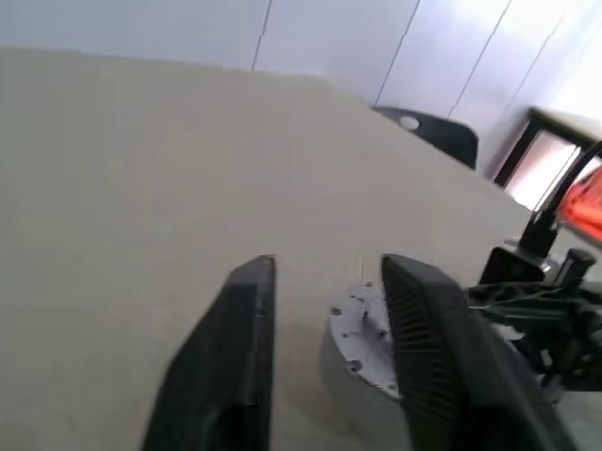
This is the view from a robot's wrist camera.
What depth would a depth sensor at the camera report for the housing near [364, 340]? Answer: 7.8 in.
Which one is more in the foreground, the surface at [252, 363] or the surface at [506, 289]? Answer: The surface at [252, 363].
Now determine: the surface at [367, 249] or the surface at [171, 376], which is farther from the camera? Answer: The surface at [367, 249].
